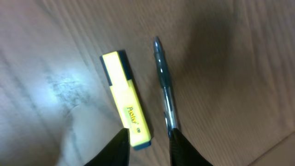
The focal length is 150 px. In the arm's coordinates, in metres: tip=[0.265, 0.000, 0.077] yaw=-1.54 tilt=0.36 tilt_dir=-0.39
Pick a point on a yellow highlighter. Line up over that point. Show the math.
Yellow highlighter: at (127, 99)
Spot straight below the gripper: (137, 105)
Offset right in the image ≈ -0.012 m
Offset up in the image ≈ 0.007 m
Image right, in the arm's axes = (cos(yaw), sin(yaw)) = (cos(-1.54), sin(-1.54)) = (0.031, -1.000)
Image up, in the arm's axes = (-sin(yaw), cos(yaw)) = (1.000, 0.031)
Move = offset right × image right + offset up × image up = -0.012 × (0.031, -1.000) + 0.007 × (1.000, 0.031) = (0.007, 0.012) m
New position = tip + move = (0.265, 0.000) + (0.007, 0.012) = (0.272, 0.012) m
Distance to move = √(0.007² + 0.012²) = 0.014 m
Lined up already (within 0.02 m)? 0.014 < 0.02, so yes
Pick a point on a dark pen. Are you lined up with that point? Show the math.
Dark pen: at (165, 92)
Spot straight below the gripper: (137, 105)
Offset right in the image ≈ 0.034 m
Offset up in the image ≈ 0.011 m
Image right, in the arm's axes = (cos(yaw), sin(yaw)) = (cos(-1.54), sin(-1.54)) = (0.031, -1.000)
Image up, in the arm's axes = (-sin(yaw), cos(yaw)) = (1.000, 0.031)
Move = offset right × image right + offset up × image up = 0.034 × (0.031, -1.000) + 0.011 × (1.000, 0.031) = (0.012, -0.034) m
New position = tip + move = (0.265, 0.000) + (0.012, -0.034) = (0.277, -0.034) m
Distance to move = √(0.012² + (-0.034)²) = 0.036 m
Lined up (within 0.02 m)? 0.036 ≥ 0.02, so no
